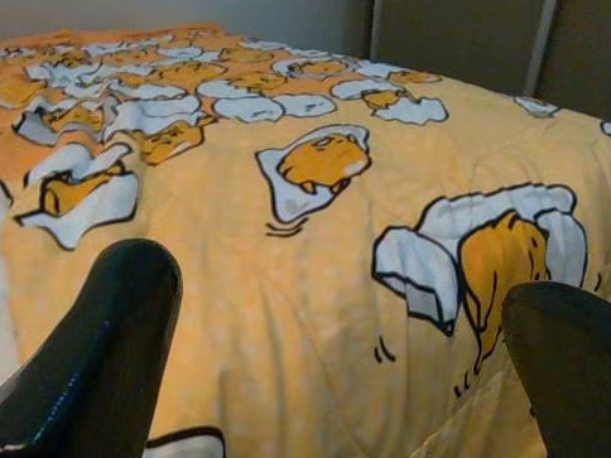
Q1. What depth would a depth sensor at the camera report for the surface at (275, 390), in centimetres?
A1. The surface at (275, 390) has a depth from the camera of 35 centimetres.

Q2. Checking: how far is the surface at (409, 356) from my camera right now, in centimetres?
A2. The picture puts the surface at (409, 356) at a depth of 43 centimetres.

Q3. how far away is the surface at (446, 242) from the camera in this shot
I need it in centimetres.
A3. The surface at (446, 242) has a depth from the camera of 49 centimetres.

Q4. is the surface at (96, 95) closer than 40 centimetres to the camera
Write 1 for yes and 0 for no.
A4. 0

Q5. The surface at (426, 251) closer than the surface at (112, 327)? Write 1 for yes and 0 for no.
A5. 0

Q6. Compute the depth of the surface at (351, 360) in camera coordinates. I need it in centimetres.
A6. The depth of the surface at (351, 360) is 40 centimetres.

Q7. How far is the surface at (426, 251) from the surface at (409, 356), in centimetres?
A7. A string stretched from the surface at (426, 251) to the surface at (409, 356) would measure 10 centimetres.

